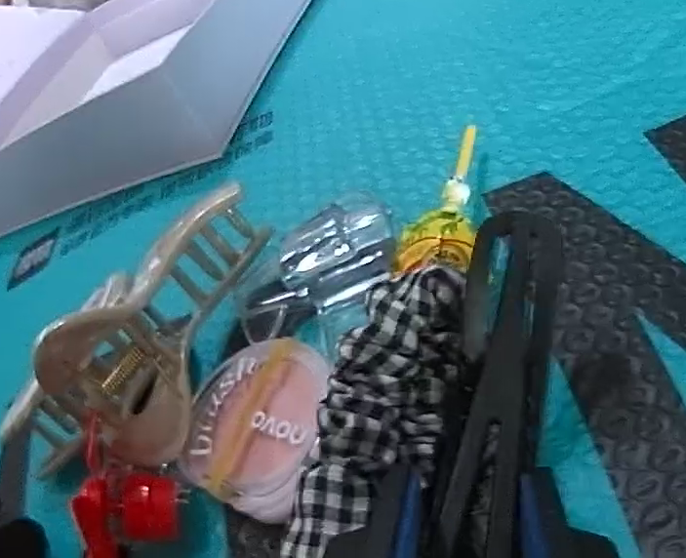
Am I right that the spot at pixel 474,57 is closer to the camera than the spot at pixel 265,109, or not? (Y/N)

Y

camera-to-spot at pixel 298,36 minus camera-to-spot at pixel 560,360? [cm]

~21.1cm

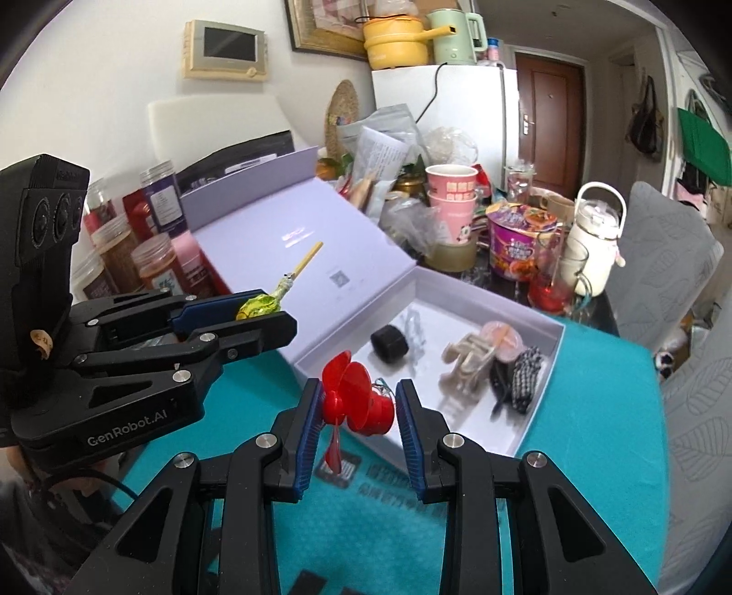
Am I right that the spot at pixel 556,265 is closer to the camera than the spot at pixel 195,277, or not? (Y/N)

Y

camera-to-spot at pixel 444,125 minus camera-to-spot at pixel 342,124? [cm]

~17.1cm

